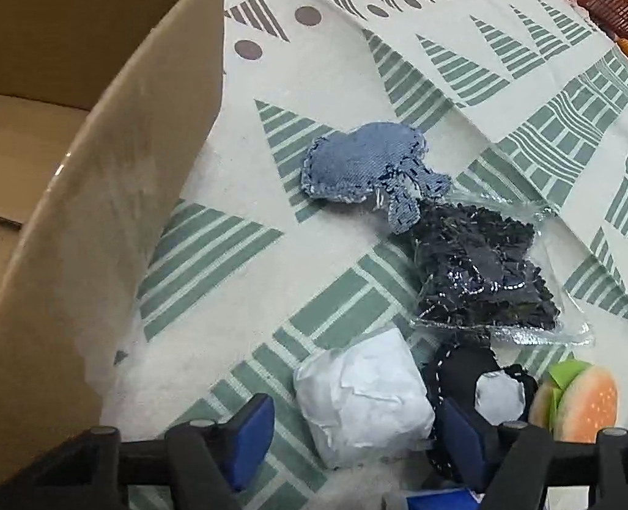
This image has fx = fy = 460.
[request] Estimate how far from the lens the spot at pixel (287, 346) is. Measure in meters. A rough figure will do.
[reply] roughly 0.17 m
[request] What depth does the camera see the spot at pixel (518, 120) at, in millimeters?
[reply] roughly 281 mm
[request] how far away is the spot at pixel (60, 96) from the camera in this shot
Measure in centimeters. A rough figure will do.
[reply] roughly 18 cm
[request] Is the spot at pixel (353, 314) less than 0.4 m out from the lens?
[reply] yes
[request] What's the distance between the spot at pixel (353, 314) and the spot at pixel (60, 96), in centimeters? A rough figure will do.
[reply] roughly 17 cm
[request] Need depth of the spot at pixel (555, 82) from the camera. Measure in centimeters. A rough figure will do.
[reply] roughly 32 cm
